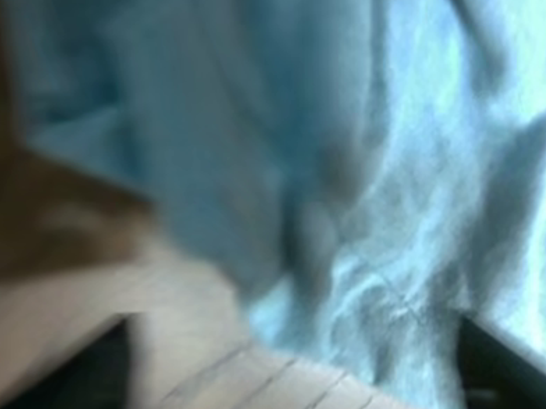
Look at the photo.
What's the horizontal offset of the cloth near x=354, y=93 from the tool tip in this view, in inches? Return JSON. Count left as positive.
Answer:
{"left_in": -0.6}
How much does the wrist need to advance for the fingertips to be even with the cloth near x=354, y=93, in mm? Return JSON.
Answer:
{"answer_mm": 44}
